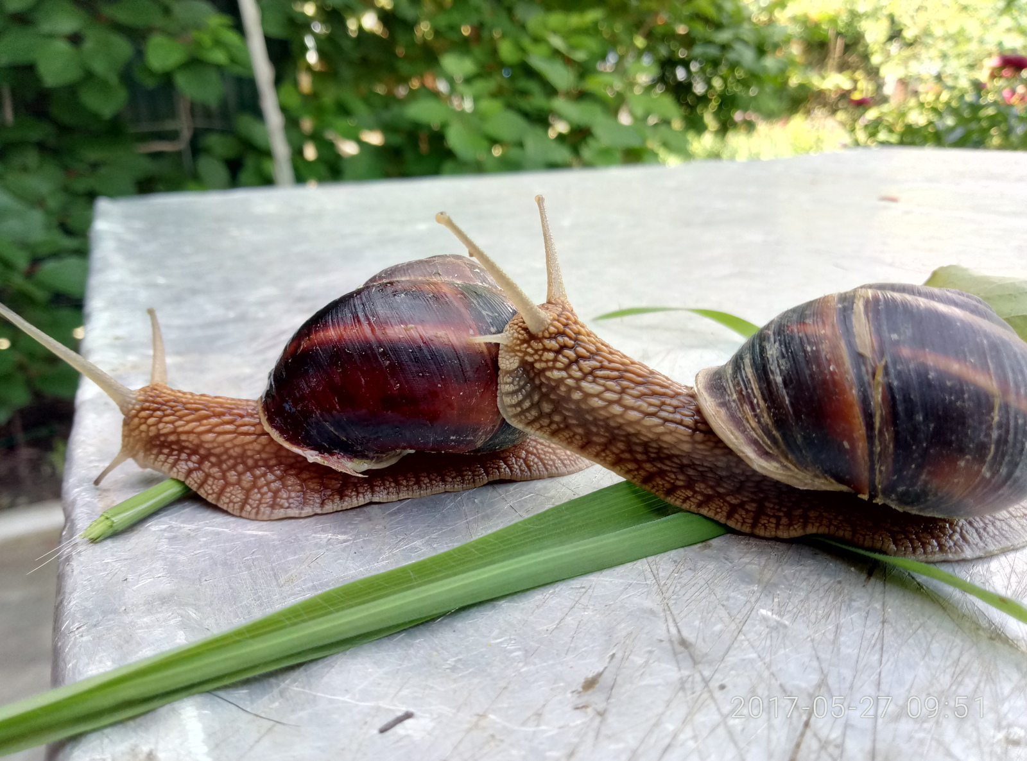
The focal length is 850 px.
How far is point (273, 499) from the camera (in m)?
0.116
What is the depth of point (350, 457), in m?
0.114
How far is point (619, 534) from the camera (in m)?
0.104
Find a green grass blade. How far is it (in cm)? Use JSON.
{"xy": [708, 314], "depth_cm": 15.2}
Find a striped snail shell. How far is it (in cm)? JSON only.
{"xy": [395, 369], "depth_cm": 10.7}
